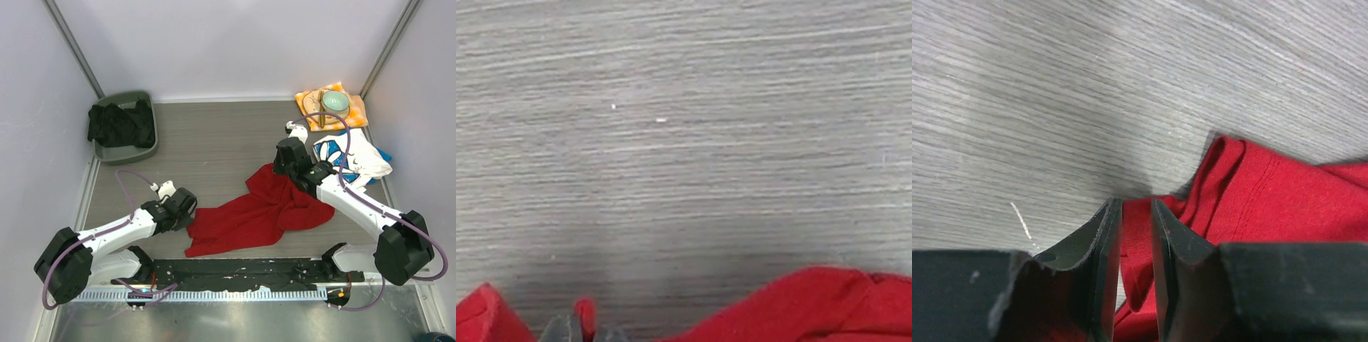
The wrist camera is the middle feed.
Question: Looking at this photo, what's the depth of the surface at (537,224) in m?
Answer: ~0.288 metres

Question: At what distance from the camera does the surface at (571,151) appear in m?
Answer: ~0.293 metres

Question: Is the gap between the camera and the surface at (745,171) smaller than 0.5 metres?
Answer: yes

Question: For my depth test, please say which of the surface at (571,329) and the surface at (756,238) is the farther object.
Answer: the surface at (756,238)

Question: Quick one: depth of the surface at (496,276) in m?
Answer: ~0.285 metres

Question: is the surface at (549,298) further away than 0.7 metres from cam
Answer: no

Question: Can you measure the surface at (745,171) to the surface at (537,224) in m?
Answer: ~0.091 metres

